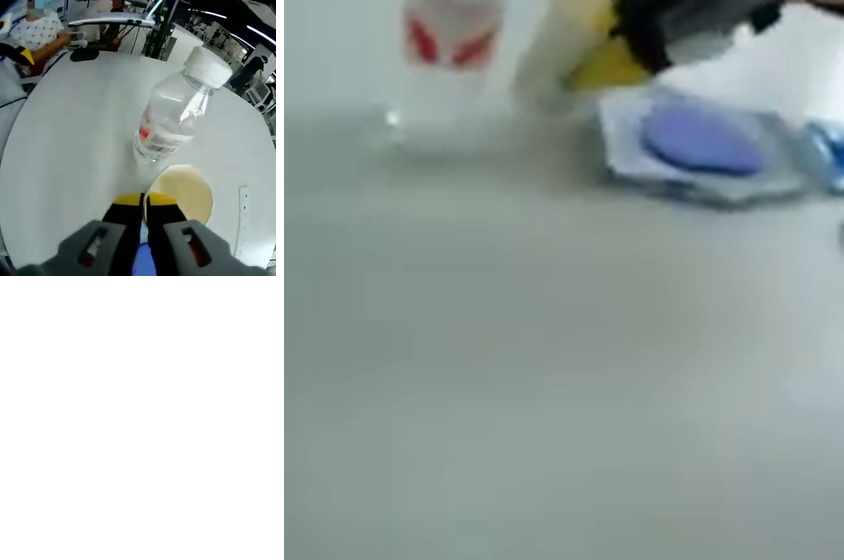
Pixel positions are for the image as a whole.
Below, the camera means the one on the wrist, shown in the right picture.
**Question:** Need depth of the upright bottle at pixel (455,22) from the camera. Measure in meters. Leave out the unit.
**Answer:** 0.288

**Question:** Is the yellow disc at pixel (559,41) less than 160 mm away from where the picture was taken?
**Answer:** no

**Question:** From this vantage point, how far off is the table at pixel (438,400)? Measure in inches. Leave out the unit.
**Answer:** 10.0

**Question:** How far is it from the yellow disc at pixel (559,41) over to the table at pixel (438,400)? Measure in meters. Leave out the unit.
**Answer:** 0.213

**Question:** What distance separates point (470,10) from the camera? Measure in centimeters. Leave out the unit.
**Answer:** 28.4

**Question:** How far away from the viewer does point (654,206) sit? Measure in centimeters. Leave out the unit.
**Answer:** 39.3

